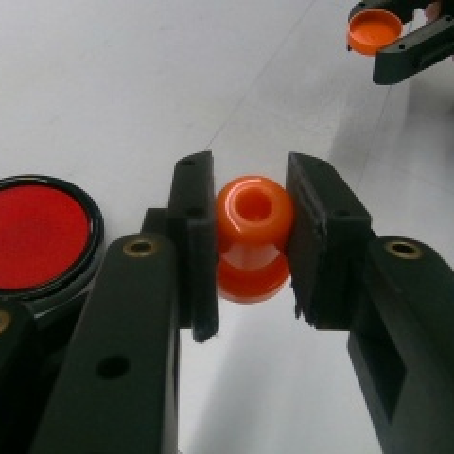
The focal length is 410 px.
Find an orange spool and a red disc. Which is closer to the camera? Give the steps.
Orange spool: at (252, 203), depth: about 9.8 cm
Red disc: at (21, 235), depth: about 18.1 cm
Compare the depths: 9.8 < 18.1
Answer: orange spool
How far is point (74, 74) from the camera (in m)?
0.268
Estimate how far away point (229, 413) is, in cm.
16.3
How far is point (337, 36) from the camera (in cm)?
35.5
